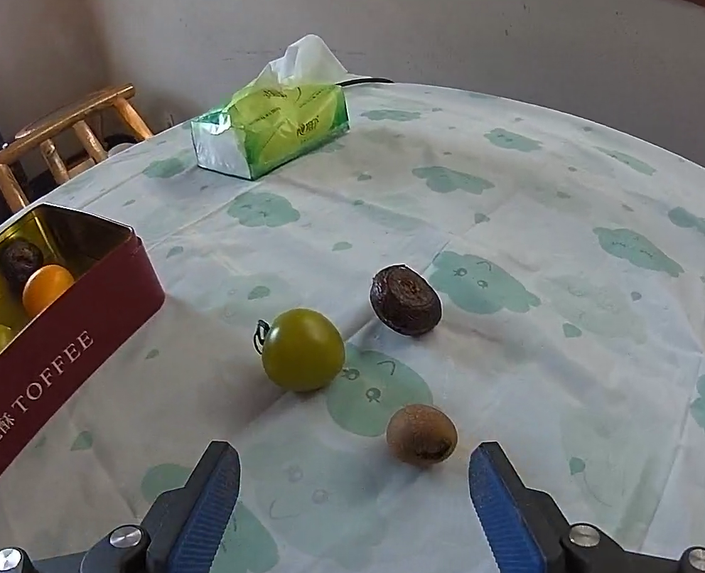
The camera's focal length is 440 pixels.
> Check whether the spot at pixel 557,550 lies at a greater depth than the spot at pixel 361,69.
no
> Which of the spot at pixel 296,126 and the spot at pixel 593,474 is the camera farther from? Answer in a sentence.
Measured from the camera, the farther of the spot at pixel 296,126 and the spot at pixel 593,474 is the spot at pixel 296,126.
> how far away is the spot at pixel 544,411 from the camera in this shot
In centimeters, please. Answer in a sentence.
Seen from the camera, the spot at pixel 544,411 lies at a depth of 17.4 cm.
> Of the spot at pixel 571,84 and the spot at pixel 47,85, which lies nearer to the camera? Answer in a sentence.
Checking the spot at pixel 571,84 against the spot at pixel 47,85, the one with less depth is the spot at pixel 571,84.
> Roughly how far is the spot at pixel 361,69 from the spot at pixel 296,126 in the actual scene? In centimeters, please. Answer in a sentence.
Measured point to point, the spot at pixel 361,69 and the spot at pixel 296,126 are 81.0 cm apart.
